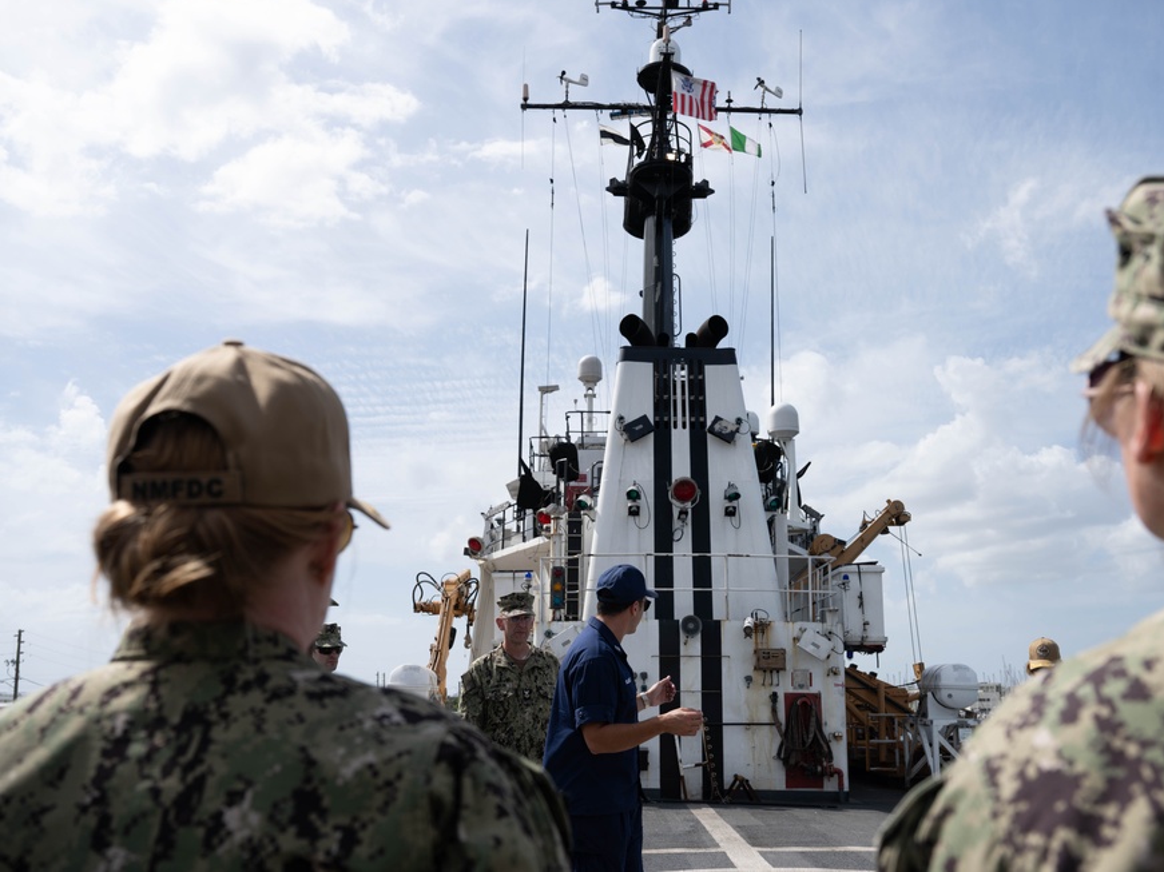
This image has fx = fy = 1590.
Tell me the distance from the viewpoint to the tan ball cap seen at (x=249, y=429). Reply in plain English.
Looking through the camera, the tan ball cap seen at (x=249, y=429) is about 1.23 m away.

